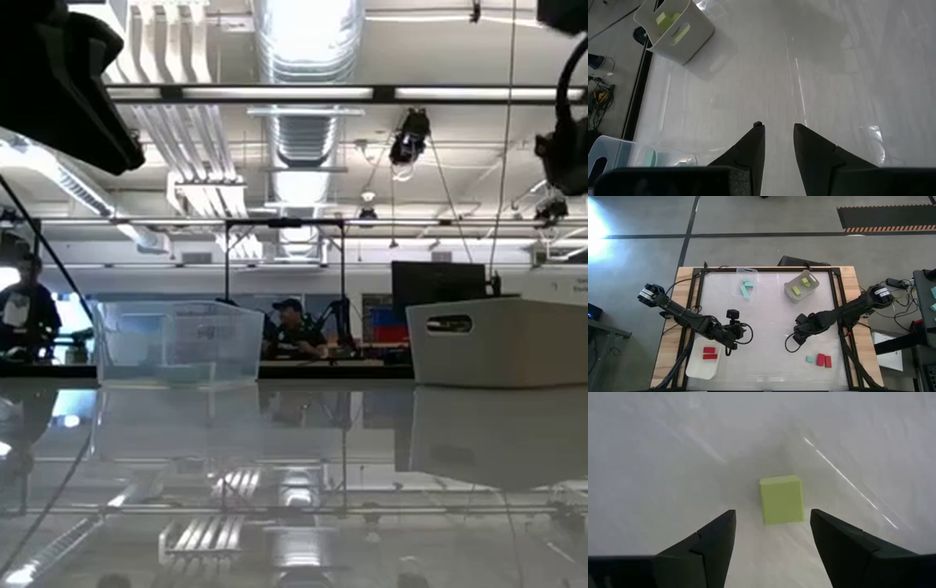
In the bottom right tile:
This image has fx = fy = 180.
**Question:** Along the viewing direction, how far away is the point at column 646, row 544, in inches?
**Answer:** 7.1

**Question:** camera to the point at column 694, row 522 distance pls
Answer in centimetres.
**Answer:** 17.0

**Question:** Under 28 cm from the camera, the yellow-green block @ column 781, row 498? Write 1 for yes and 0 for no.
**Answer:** 1

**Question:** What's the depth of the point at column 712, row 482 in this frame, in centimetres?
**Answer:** 16.2

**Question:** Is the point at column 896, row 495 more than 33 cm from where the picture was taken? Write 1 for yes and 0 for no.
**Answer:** 0

